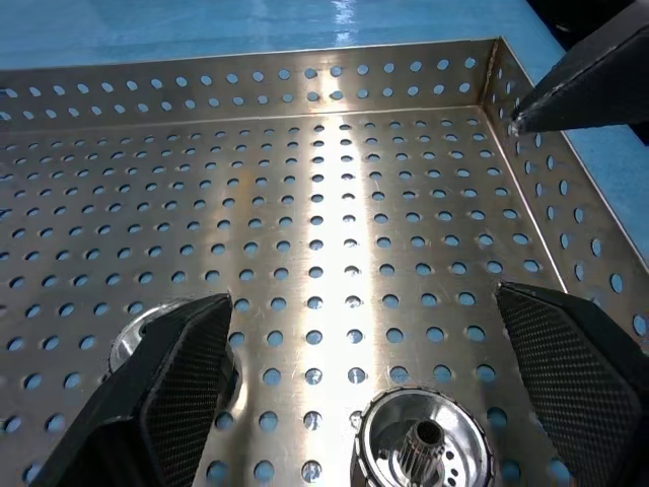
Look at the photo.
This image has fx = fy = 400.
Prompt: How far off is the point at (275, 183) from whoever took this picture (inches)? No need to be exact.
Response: 8

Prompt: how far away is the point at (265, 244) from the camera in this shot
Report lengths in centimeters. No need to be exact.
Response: 18

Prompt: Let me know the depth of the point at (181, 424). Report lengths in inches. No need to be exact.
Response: 3

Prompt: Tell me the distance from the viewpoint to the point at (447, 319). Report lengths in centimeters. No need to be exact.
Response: 15

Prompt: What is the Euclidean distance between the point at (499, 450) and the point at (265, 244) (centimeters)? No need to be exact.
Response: 12

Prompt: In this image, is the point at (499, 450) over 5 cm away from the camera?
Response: yes

